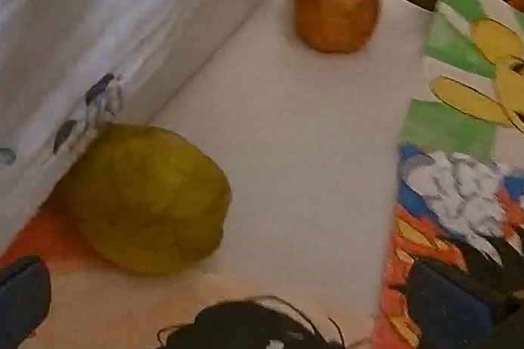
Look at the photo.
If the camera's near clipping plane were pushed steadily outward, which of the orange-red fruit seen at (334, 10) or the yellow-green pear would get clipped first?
the yellow-green pear
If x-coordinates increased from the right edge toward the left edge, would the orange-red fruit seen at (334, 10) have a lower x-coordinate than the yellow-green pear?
yes
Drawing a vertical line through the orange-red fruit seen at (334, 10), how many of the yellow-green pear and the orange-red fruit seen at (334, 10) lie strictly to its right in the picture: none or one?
none
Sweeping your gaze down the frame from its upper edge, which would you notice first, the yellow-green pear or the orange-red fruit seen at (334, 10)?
the orange-red fruit
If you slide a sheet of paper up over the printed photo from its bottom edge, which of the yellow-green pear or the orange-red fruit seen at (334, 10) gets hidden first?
the yellow-green pear
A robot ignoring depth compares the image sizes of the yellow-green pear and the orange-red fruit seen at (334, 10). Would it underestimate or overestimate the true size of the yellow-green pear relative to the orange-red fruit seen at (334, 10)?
overestimate
